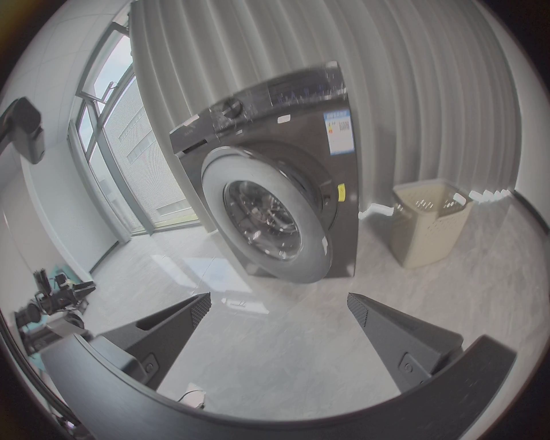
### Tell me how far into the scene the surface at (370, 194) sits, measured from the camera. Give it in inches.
Roughly 37.5 in from the viewpoint.

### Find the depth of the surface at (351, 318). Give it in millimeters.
About 503 mm from the camera.

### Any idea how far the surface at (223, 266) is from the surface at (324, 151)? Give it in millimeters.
About 961 mm apart.

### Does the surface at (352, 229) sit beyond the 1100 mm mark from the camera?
No.

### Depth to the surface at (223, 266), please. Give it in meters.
Roughly 1.000 m from the viewpoint.

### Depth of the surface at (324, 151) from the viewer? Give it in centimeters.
The camera is 36.1 cm from the surface at (324, 151).

